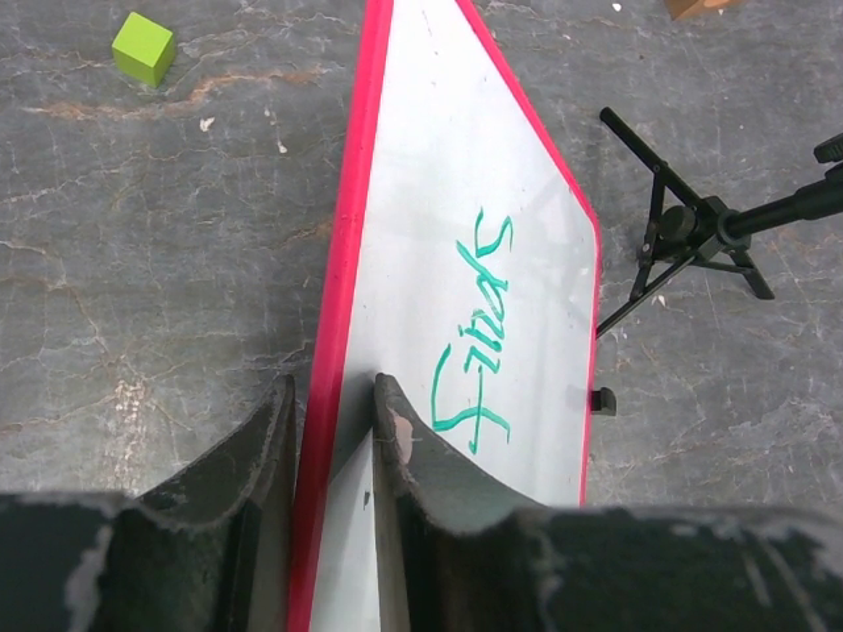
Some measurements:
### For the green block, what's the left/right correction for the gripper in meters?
left by 0.106

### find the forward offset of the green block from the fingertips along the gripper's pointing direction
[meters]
0.240

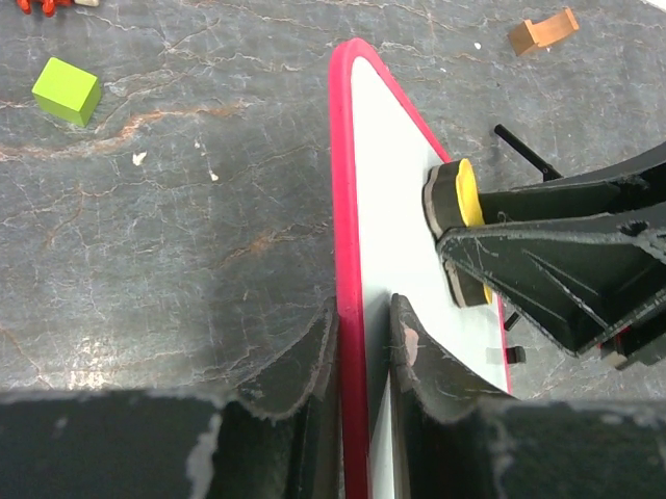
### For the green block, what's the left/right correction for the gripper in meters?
left by 0.174

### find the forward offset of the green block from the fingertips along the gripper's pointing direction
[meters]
0.156

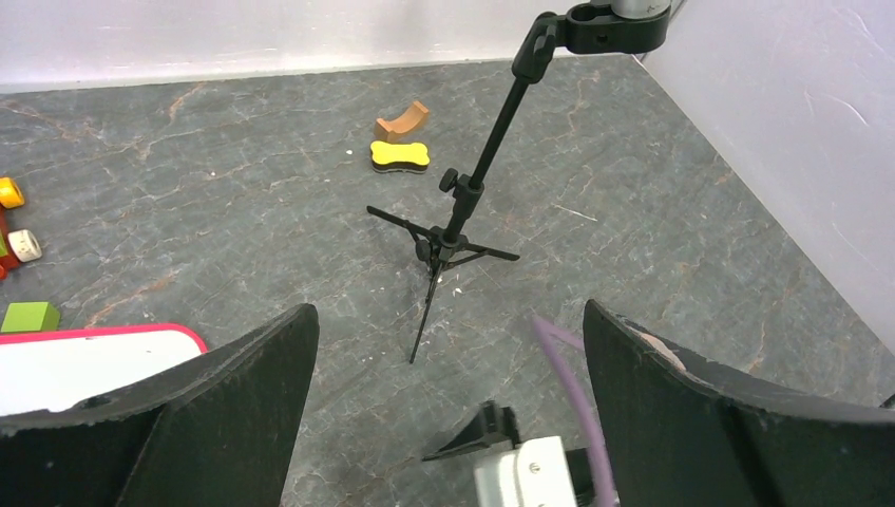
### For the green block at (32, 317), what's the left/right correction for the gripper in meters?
left by 0.335

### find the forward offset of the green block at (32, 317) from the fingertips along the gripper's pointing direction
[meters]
0.113

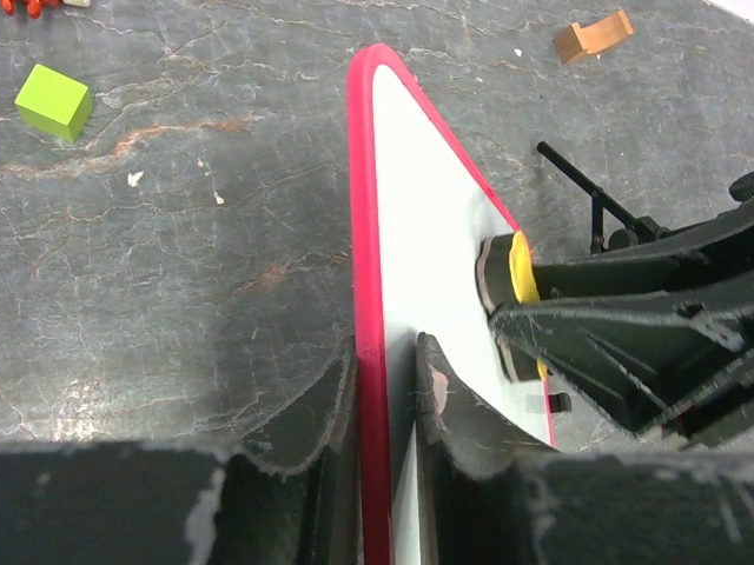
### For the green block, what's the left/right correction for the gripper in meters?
left by 0.173

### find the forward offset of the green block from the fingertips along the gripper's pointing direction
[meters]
0.158

